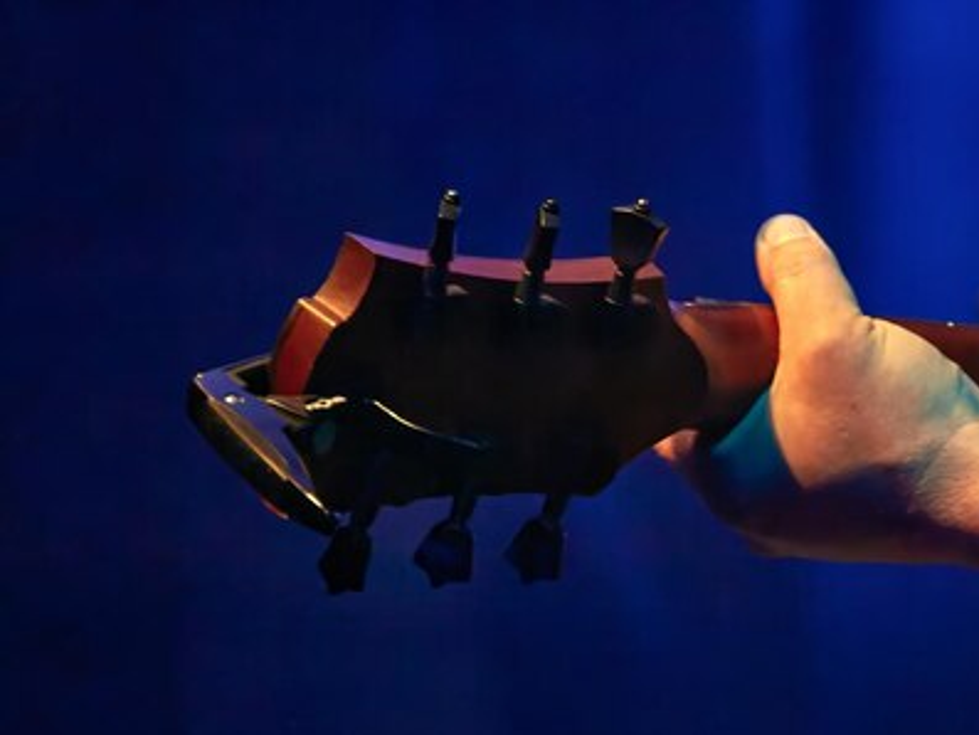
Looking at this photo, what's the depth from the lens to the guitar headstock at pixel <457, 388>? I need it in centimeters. 96
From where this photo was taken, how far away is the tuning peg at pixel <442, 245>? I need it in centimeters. 95
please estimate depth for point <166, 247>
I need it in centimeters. 140
